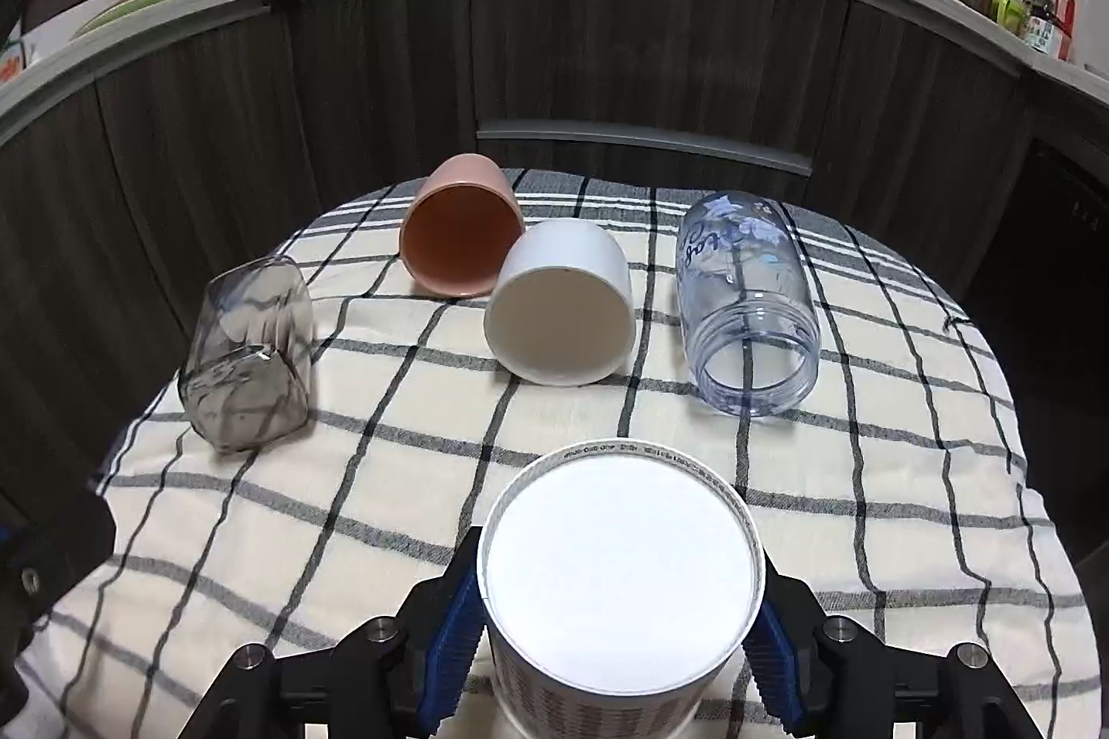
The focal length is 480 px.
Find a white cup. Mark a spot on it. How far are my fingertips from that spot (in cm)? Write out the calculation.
Where the fingertips would meet: pixel (613, 547), depth ≈ 12.9 cm
White cup: pixel (559, 306), depth ≈ 19.8 cm
Forward = object depth - fingertip depth = 19.8 - 12.9 = 6.9 cm
Right of the fingertips ≈ -2.2 cm
Down from the fingertips ≈ -8.3 cm
Total distance = √(forward² + right² + down²) = √(6.9² + (-2.2)² + (-8.3)²) = 11.0 cm
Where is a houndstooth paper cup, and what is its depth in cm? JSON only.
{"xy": [618, 580], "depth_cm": 7.9}
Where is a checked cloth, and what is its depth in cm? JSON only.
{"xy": [872, 503], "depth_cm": 19.5}
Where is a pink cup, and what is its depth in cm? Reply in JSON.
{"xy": [459, 232], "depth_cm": 27.1}
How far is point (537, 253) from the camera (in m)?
0.195
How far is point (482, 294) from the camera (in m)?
0.275
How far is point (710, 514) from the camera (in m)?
0.089
